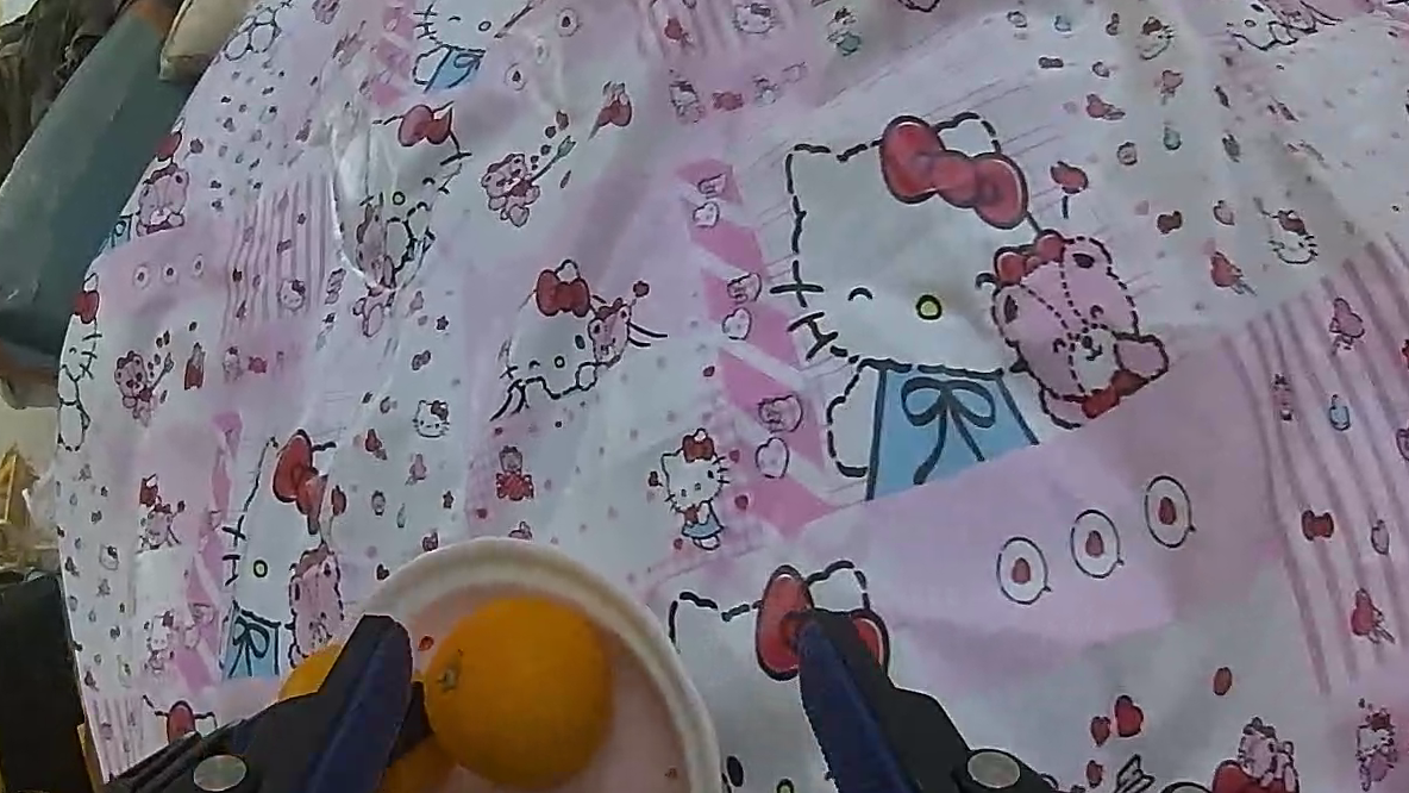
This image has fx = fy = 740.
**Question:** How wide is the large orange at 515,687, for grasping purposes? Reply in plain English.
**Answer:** The true width of the large orange at 515,687 is 5.8 centimeters.

